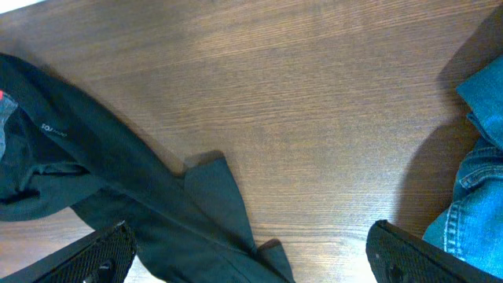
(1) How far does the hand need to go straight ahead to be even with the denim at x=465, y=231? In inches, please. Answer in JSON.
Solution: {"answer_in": 4.7}
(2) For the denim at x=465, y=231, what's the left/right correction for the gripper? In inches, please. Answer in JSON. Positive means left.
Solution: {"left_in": -8.4}
